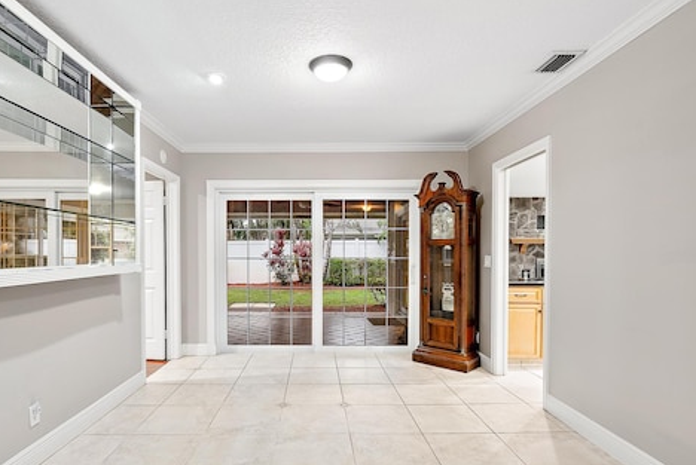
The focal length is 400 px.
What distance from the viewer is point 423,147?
4.83 m

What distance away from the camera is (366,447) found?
240cm

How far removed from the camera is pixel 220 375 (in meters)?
3.78

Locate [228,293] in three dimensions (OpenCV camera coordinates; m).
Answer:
(-1.47, 0.75, 4.77)

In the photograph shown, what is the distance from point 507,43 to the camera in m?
2.59

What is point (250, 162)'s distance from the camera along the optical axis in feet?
15.4

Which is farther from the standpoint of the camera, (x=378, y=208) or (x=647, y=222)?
(x=378, y=208)

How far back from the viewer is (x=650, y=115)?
2.30 m

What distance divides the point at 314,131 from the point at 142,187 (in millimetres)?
1864

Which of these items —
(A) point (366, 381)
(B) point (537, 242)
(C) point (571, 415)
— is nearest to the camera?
(C) point (571, 415)

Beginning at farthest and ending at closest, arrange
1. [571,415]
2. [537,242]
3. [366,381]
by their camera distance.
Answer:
[537,242] → [366,381] → [571,415]

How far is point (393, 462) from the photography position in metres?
2.24

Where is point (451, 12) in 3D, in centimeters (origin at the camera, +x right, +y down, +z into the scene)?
(52, -113, 224)

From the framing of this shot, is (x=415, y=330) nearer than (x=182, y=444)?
No

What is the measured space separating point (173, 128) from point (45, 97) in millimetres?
1973

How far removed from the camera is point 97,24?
2.23m

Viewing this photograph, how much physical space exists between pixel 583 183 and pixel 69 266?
3.25m

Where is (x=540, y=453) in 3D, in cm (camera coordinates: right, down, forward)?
(114, 133, 242)

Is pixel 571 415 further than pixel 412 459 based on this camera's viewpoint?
Yes

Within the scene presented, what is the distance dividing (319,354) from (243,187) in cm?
215

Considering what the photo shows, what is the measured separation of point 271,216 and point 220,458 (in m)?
3.03

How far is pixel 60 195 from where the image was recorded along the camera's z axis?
2.17 meters

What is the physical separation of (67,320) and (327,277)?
289cm
